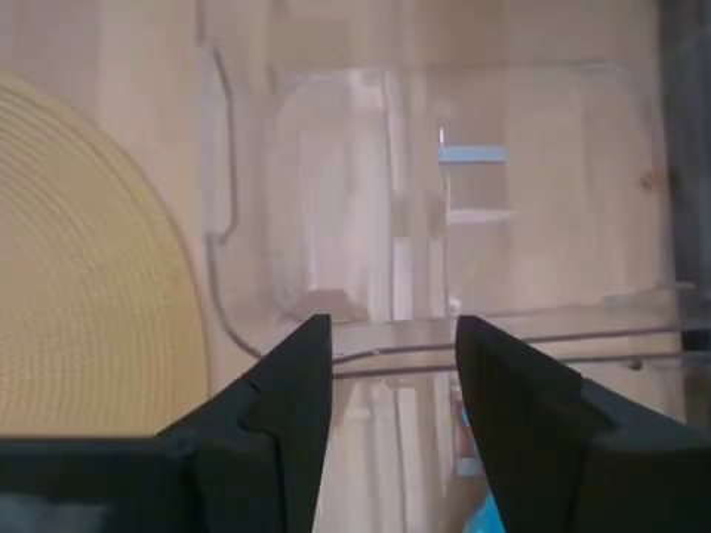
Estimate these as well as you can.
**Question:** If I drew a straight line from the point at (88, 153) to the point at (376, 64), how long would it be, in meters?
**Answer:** 0.170 m.

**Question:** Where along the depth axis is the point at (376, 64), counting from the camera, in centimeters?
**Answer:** 27.8 cm.

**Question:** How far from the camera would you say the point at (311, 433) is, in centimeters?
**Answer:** 9.0 cm.

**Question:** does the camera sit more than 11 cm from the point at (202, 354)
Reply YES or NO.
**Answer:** YES.

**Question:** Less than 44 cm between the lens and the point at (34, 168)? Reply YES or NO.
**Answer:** YES.

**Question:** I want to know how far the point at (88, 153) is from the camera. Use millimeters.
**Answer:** 258 mm.

